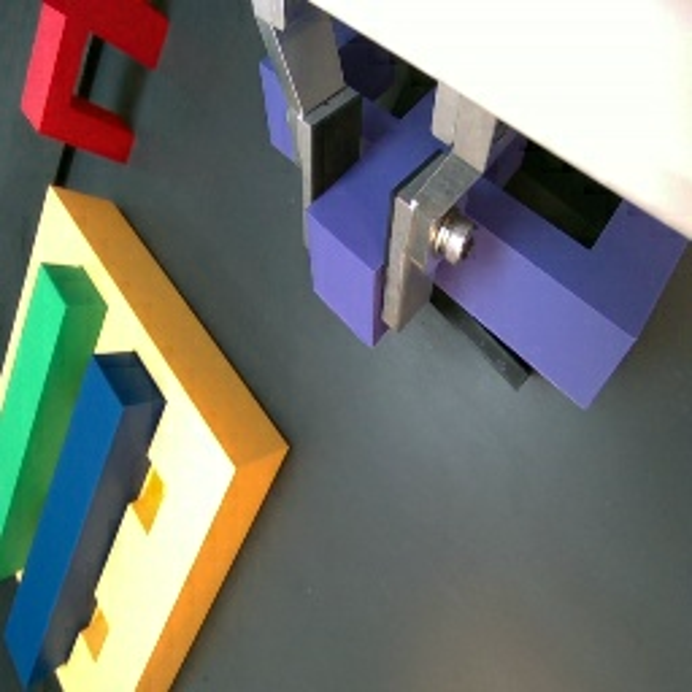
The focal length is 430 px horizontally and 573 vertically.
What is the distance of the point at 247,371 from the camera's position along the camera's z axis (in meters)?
0.294

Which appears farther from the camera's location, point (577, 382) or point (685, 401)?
point (685, 401)

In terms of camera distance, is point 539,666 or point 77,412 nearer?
point 539,666

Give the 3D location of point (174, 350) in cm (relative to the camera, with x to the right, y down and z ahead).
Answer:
(-10.4, 0.1, 27.0)

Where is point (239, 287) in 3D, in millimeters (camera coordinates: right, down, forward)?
(-69, -32, 296)

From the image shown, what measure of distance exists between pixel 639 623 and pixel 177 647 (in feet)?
0.932

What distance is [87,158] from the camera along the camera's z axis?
1.244ft

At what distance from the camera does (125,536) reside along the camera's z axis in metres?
0.281

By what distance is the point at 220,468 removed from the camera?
236 millimetres

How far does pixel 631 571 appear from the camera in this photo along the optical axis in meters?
0.189

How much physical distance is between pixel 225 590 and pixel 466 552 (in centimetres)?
18.1

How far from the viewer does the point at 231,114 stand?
29.6 centimetres

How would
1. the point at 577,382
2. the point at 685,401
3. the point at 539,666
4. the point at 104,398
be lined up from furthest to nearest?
the point at 104,398 > the point at 539,666 > the point at 685,401 > the point at 577,382

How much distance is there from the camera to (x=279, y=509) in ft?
0.933

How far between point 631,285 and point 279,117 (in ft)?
0.509

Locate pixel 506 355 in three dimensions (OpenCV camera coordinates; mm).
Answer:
(67, 2, 167)

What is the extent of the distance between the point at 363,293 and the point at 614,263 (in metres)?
0.083

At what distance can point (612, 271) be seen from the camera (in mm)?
137

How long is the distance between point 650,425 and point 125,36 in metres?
0.372

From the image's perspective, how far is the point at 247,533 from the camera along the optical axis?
29.9 cm

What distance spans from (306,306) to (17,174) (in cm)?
31.0

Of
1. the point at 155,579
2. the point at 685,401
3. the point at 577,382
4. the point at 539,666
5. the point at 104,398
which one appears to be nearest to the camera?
the point at 577,382
